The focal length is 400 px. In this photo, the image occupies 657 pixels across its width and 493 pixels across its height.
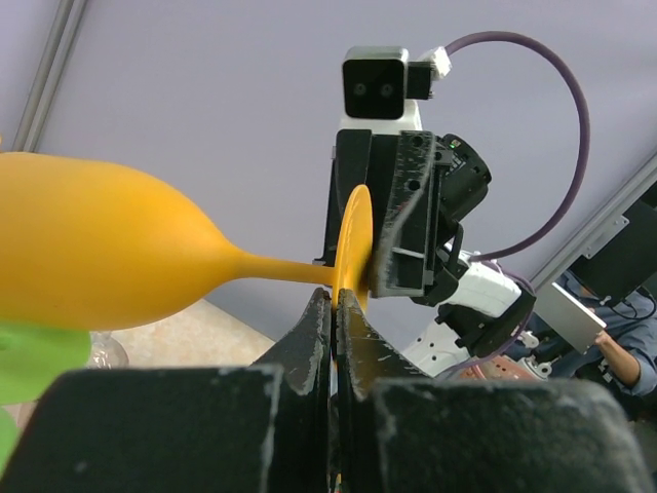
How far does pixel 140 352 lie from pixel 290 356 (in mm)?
656

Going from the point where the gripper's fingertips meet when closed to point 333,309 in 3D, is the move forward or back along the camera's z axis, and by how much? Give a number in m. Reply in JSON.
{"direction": "back", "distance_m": 0.025}

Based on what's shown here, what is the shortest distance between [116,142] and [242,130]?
266 millimetres

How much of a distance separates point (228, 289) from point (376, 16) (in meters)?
0.619

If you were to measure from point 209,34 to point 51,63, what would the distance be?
0.308m

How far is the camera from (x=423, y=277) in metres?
0.240

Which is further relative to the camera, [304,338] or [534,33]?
[534,33]

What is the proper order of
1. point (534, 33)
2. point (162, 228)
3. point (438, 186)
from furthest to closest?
point (534, 33)
point (438, 186)
point (162, 228)

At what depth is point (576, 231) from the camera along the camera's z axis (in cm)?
78.7

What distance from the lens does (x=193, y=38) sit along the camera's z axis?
0.717 m

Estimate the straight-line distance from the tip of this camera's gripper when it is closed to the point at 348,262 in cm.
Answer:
2.6

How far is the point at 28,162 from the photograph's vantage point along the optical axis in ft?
0.532

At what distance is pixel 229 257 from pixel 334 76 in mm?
631

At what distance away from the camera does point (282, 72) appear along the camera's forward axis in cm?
72.4

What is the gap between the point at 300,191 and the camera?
0.805m

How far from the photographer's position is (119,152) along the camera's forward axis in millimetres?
810

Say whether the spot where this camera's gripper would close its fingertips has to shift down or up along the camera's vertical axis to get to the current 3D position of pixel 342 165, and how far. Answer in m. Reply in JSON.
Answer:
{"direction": "up", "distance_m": 0.069}

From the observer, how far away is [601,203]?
762 mm

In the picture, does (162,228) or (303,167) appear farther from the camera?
(303,167)

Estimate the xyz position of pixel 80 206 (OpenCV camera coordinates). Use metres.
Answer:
(-0.096, -0.015, 0.151)

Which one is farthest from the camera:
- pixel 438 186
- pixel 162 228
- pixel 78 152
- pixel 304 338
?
pixel 78 152

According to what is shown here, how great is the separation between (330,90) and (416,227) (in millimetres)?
560

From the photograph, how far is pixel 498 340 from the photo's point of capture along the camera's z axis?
0.550m

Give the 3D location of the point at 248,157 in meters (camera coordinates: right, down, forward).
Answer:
(-0.167, -0.176, 0.789)

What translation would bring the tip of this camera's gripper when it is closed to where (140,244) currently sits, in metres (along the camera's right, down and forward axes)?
(-0.076, -0.020, 0.004)

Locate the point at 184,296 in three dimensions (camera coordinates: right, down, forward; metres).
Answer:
(-0.062, 0.020, 0.166)
